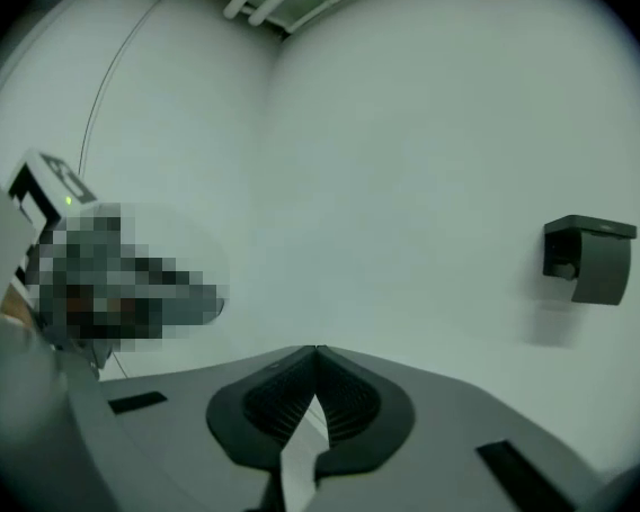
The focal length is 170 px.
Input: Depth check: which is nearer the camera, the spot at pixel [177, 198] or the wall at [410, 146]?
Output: The wall at [410, 146].
